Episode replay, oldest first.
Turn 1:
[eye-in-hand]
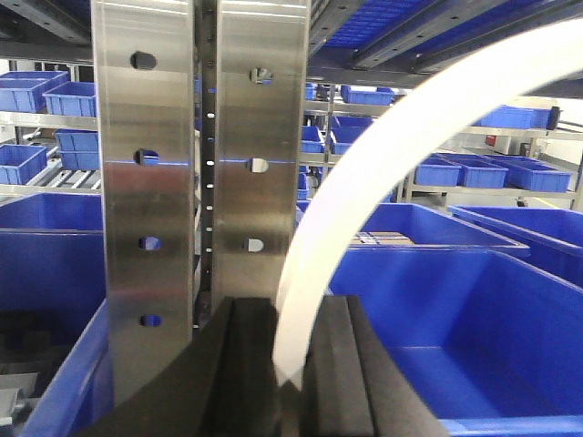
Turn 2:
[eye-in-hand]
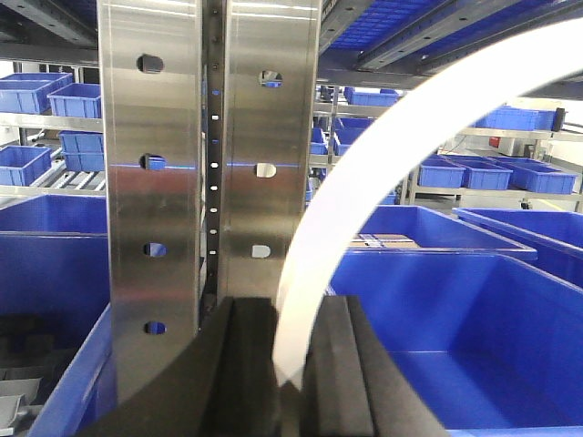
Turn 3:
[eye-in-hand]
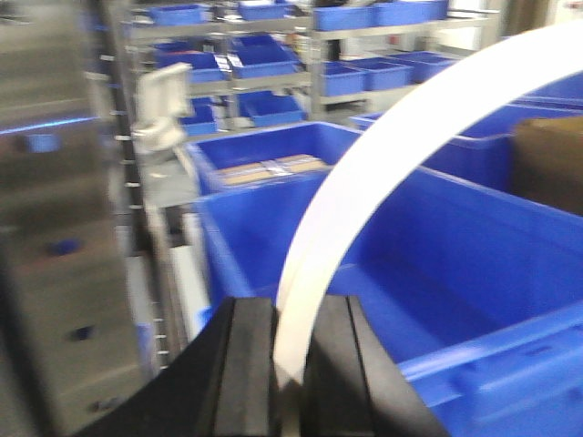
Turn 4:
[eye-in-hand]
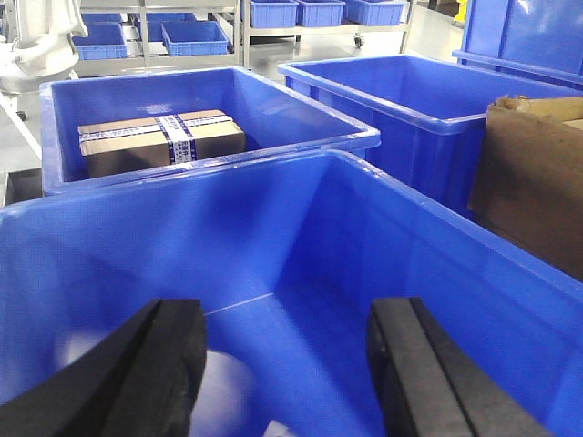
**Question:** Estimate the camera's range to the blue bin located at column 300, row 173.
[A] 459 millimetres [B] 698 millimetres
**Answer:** [A] 459 millimetres

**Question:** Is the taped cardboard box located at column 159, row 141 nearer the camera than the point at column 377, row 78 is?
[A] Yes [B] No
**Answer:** [A] Yes

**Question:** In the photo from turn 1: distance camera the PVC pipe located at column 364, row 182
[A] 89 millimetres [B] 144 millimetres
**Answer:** [A] 89 millimetres

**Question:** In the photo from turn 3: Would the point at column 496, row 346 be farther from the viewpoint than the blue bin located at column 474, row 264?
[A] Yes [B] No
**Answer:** [B] No

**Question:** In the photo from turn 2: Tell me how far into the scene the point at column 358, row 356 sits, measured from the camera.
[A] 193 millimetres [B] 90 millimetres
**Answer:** [B] 90 millimetres

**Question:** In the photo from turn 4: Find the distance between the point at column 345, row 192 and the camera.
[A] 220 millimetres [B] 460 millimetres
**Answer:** [B] 460 millimetres

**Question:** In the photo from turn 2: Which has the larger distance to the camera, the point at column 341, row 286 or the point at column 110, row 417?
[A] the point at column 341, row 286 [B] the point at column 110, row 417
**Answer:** [A] the point at column 341, row 286

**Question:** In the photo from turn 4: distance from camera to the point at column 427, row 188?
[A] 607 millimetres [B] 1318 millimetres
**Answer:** [A] 607 millimetres

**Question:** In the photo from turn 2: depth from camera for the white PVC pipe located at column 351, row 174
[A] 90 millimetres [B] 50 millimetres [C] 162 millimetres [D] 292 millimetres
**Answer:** [A] 90 millimetres

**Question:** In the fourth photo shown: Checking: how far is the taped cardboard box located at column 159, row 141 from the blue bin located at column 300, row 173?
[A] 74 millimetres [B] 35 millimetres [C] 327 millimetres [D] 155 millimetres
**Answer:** [C] 327 millimetres

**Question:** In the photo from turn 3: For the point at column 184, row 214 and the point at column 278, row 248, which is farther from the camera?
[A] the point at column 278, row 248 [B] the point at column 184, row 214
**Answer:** [B] the point at column 184, row 214

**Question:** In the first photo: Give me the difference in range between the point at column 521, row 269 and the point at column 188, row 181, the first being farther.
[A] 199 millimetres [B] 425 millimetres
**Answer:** [B] 425 millimetres

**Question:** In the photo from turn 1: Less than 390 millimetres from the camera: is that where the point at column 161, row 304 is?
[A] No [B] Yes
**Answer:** [B] Yes

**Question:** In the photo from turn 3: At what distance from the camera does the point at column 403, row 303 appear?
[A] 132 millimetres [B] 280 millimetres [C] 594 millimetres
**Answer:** [C] 594 millimetres

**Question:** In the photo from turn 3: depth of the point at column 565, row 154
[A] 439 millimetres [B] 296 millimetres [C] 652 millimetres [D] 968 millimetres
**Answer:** [C] 652 millimetres

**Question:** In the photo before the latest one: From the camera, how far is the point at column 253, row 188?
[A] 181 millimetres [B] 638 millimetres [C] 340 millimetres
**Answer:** [B] 638 millimetres

